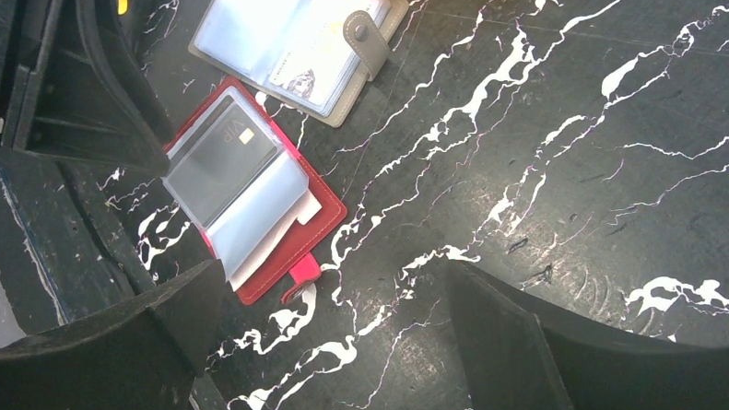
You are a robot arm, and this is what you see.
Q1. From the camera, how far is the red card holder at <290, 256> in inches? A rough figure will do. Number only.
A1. 11

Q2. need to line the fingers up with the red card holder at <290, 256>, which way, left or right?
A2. left

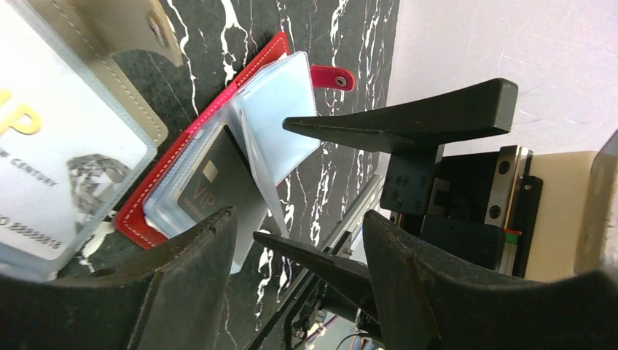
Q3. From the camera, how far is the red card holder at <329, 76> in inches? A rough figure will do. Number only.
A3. 10

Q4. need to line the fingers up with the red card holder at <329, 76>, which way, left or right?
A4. right

